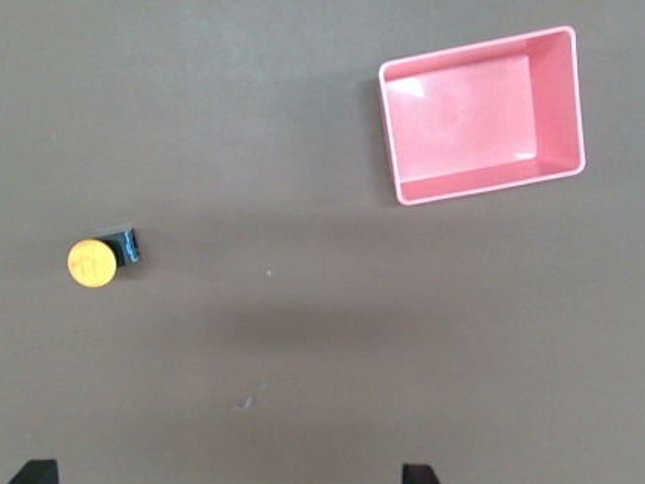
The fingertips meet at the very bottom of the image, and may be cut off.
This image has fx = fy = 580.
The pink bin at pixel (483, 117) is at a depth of five hundred two millimetres.
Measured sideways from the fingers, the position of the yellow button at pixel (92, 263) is one hundred thirty-two millimetres to the left.
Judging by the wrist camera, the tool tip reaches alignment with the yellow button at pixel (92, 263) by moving up.
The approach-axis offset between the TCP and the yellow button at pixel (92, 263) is three hundred nine millimetres.
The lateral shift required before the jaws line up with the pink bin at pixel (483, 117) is one hundred ninety-five millimetres to the right.
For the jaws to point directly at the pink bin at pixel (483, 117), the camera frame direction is up.
